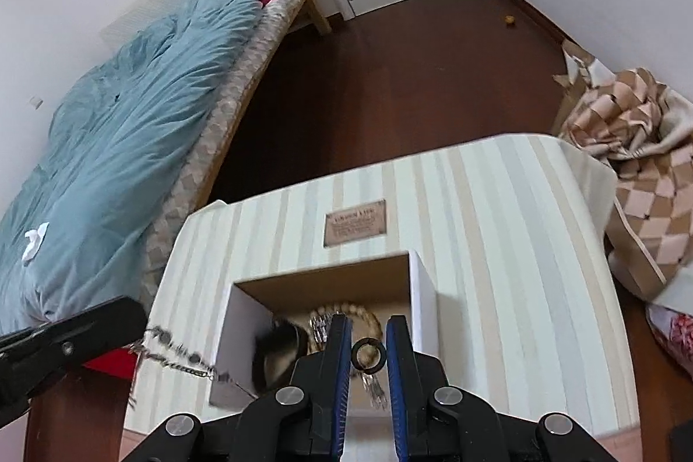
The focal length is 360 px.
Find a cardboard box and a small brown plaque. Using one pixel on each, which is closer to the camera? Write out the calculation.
Cardboard box: pixel (394, 284), depth ≈ 30.5 cm
Small brown plaque: pixel (365, 220), depth ≈ 40.1 cm
Compare the depths: 30.5 < 40.1
Closer: cardboard box
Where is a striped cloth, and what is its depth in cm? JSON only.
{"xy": [498, 220], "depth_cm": 33.7}
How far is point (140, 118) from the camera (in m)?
0.641
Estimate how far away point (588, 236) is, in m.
0.288
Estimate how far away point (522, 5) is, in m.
1.379
